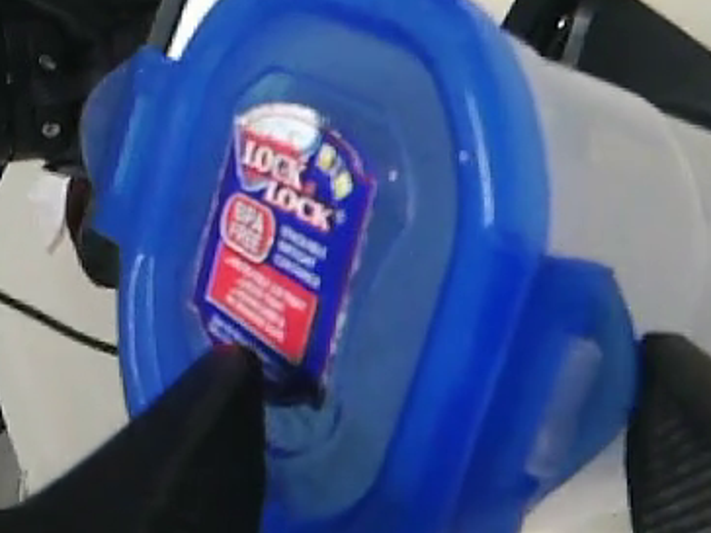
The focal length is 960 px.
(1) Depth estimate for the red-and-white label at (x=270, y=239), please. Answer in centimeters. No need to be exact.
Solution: The distance from the camera to the red-and-white label at (x=270, y=239) is 12 centimeters.
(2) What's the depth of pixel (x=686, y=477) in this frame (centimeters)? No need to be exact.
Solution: From where the picture was taken, pixel (x=686, y=477) is about 10 centimeters away.
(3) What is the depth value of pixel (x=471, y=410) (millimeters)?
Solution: In this image, the depth of pixel (x=471, y=410) is roughly 99 millimeters.
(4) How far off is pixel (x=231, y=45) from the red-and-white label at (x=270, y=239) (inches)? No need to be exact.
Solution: The distance of the red-and-white label at (x=270, y=239) from pixel (x=231, y=45) is about 1 inch.
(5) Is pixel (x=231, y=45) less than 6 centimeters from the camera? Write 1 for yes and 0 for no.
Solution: 0
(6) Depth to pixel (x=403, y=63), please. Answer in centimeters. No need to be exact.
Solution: Relative to the camera, pixel (x=403, y=63) sits at a depth of 10 centimeters.
